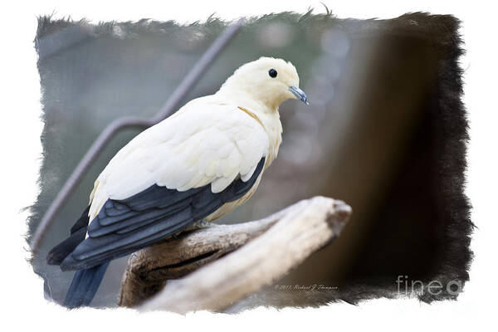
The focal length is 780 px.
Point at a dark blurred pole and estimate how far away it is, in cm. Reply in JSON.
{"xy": [132, 124], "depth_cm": 127.6}
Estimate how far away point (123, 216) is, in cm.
116.5
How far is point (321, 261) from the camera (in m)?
1.236
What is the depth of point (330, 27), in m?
1.263
